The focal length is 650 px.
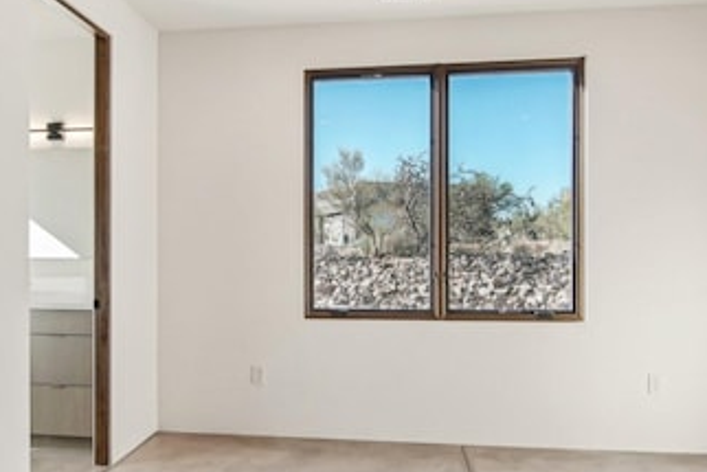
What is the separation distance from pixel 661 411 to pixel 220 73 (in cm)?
360

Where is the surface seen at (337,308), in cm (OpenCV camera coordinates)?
(-12, 49, 443)

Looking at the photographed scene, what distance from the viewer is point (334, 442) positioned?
14.1 feet

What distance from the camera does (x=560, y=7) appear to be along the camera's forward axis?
4.24 meters

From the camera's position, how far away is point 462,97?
4.40 metres

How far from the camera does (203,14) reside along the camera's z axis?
4.14 meters

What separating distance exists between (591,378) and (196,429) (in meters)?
2.62

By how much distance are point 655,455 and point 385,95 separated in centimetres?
284

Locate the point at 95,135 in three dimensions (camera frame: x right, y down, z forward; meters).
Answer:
(-1.49, -0.58, 3.67)

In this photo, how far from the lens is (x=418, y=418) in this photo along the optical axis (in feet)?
14.2

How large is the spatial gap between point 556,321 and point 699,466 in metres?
1.13

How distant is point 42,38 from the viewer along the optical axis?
451 centimetres

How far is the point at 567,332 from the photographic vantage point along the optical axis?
427 centimetres

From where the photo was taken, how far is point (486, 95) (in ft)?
14.4

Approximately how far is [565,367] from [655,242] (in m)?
0.96

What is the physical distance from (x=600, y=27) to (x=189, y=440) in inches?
148

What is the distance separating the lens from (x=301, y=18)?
4.29 m

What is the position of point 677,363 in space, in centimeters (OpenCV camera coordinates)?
(200, 80, 423)
